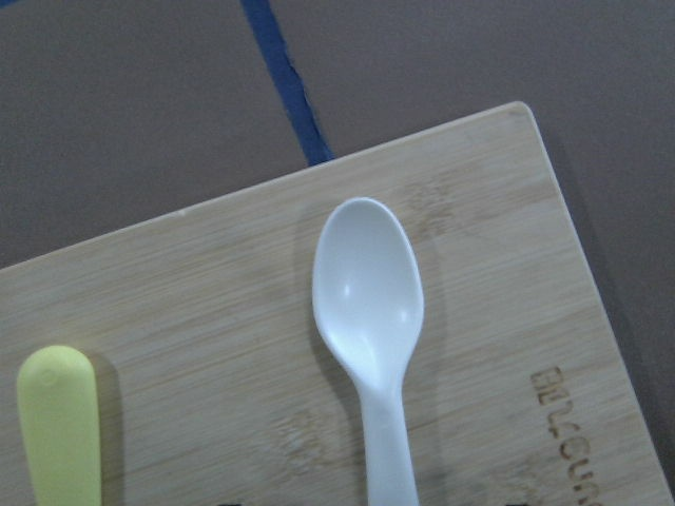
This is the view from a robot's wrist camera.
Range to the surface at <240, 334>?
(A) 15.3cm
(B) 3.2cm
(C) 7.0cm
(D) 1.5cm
(A)
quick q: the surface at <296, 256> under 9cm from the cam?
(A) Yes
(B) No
(B)
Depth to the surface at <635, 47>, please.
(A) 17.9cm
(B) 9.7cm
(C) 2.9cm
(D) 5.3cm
(A)
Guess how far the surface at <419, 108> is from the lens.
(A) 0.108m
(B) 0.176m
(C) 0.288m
(B)
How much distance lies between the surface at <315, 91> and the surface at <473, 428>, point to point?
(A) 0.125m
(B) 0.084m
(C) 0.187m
(A)
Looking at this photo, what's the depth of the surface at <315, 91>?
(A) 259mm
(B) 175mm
(B)
